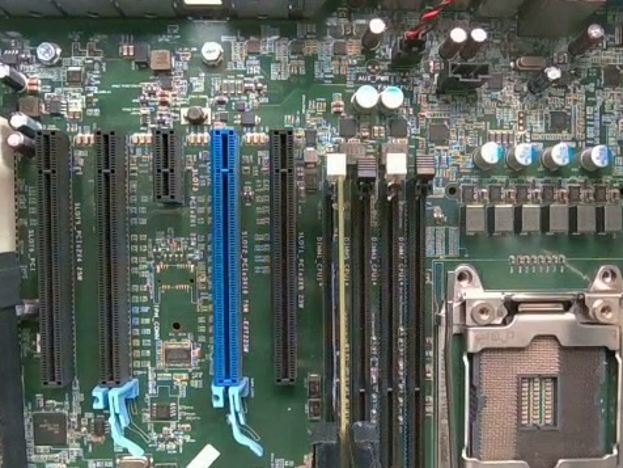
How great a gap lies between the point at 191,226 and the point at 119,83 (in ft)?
0.190

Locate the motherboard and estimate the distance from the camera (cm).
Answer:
(194, 287), 18.9 cm

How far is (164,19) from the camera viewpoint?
193mm

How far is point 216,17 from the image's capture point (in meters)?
0.193

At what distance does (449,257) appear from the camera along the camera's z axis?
0.631 ft

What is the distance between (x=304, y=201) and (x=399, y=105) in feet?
0.158

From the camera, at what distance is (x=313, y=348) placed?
0.190 m

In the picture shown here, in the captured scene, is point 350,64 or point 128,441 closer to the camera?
point 128,441

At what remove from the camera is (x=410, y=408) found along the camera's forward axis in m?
0.187

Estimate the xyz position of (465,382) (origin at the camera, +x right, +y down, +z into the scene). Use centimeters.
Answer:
(5.7, 5.5, 18.6)

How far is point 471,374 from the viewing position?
0.620ft

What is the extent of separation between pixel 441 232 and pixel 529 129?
51 mm

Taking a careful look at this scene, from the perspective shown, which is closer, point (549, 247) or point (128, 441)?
point (128, 441)

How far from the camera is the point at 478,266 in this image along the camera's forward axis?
19.3 centimetres

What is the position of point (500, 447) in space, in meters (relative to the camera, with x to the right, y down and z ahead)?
(0.071, 0.080, 0.187)

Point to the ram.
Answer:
(343, 312)

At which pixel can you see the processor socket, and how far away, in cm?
(537, 386), 19.0 cm

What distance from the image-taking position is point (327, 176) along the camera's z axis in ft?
0.567

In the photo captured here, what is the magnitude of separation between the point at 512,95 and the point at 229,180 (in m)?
0.110
